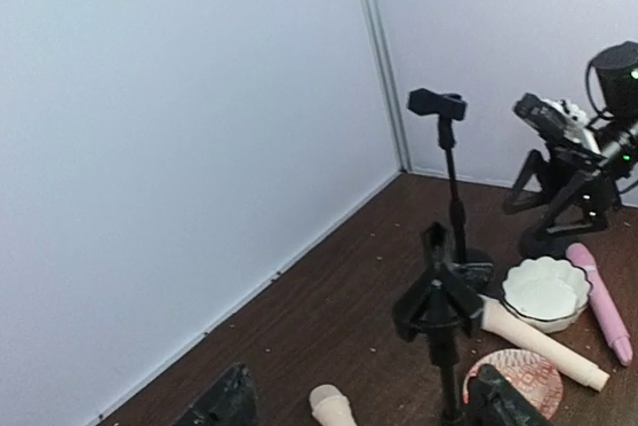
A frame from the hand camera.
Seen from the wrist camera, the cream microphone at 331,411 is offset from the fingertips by 3.6 cm to the left.
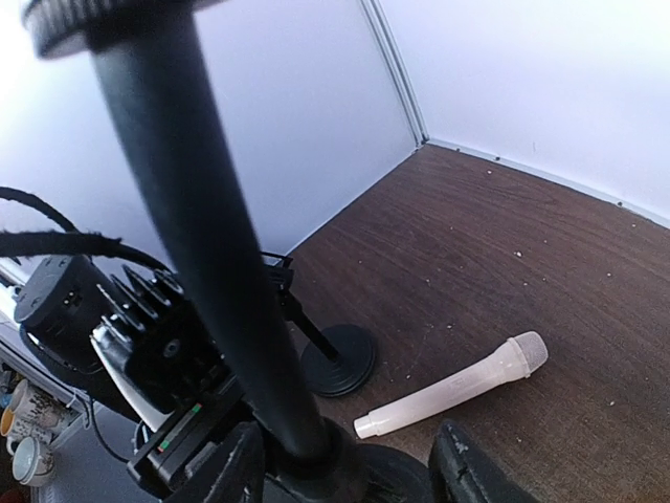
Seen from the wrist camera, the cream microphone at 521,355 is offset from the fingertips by 18.9 cm to the right.
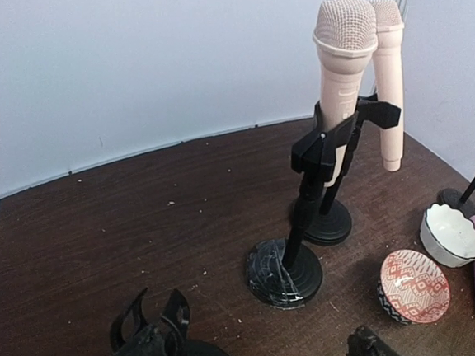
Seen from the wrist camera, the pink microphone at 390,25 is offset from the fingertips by 14.1 cm to the right.
